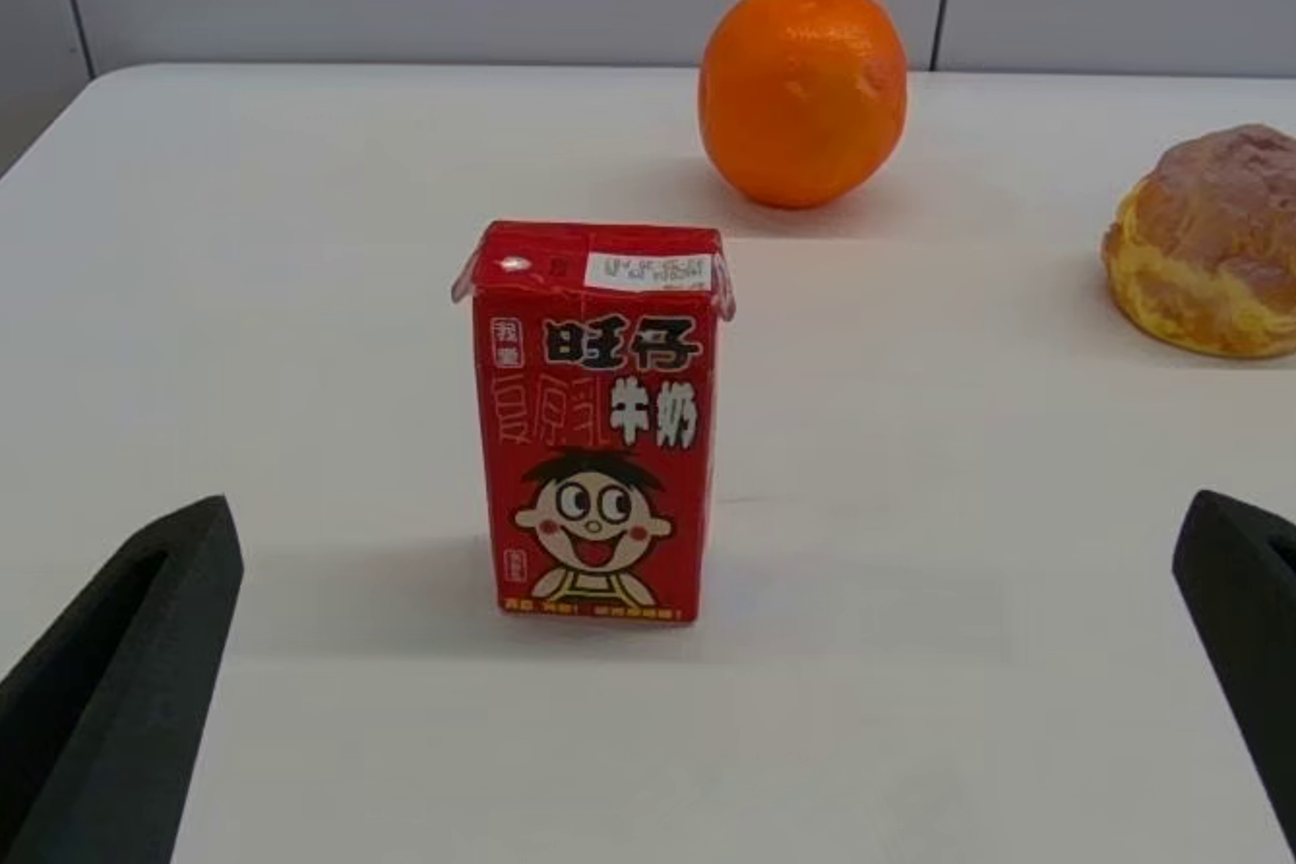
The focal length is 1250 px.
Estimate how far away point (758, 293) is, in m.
0.423
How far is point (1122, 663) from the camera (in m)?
0.288
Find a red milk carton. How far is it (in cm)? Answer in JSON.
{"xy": [599, 295], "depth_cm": 24.4}
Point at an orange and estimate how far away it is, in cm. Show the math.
Location: (806, 53)
Edges: (698, 93), (905, 93)
Size in the image = 905 - 698 = 207 px
Real size ≈ 7.3 cm
Distance = focal length · real size / size in the image = 1250 · 7.3 / 207 = 44.1 cm
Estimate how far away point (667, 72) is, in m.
0.584
